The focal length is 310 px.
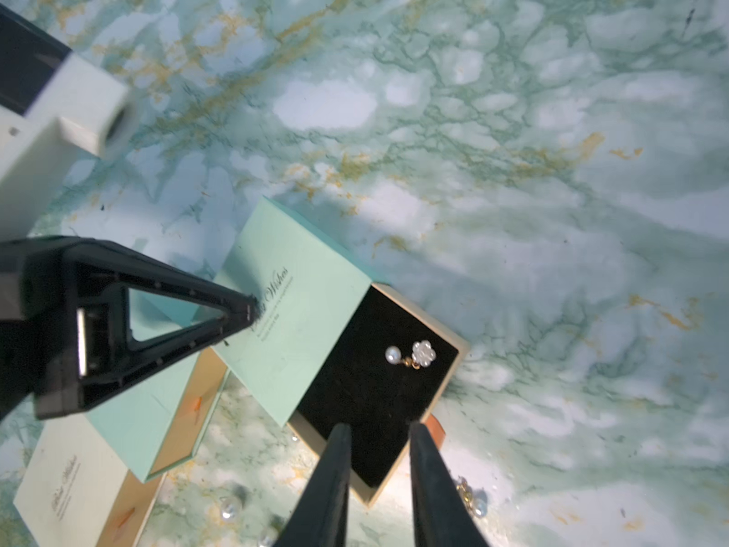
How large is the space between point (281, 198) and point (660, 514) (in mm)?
259

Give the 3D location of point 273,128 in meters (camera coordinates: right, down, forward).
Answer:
(-0.069, -0.103, 0.232)

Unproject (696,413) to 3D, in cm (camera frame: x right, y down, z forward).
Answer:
(14.9, 5.9, 13.4)

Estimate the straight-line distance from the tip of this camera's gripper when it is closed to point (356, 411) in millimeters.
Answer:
69

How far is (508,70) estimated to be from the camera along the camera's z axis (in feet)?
0.585

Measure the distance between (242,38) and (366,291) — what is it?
23.7 cm

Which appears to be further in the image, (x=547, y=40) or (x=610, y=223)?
(x=547, y=40)

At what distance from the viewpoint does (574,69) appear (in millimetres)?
167

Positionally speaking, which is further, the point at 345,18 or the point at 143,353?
the point at 345,18

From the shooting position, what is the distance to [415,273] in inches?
7.20

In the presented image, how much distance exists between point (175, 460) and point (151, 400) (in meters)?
0.047

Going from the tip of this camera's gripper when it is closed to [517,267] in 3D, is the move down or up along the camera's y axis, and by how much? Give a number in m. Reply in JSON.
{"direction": "up", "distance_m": 0.052}

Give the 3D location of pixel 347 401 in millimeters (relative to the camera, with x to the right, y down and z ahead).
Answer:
(-8, 63, 164)

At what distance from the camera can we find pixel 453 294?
0.572 feet

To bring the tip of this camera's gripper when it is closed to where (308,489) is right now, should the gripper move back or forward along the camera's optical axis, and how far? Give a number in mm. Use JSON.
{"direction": "back", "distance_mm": 27}

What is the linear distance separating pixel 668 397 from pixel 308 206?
21.6 cm

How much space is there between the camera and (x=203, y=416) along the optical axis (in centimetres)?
22.3

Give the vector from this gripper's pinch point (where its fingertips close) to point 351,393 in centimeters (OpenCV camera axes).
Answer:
(-0.9, 1.0, 6.8)

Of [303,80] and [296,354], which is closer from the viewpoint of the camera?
[296,354]

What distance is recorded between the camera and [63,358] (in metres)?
0.129

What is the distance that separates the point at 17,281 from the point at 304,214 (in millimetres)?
139

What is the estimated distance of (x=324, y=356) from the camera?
6.29 inches

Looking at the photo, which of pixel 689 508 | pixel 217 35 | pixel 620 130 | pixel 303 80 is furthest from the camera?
pixel 217 35

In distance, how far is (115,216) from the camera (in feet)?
0.928

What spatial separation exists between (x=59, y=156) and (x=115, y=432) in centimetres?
16.8

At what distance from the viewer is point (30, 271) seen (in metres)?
0.112

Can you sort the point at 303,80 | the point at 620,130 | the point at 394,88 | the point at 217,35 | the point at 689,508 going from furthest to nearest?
the point at 217,35 → the point at 303,80 → the point at 394,88 → the point at 620,130 → the point at 689,508
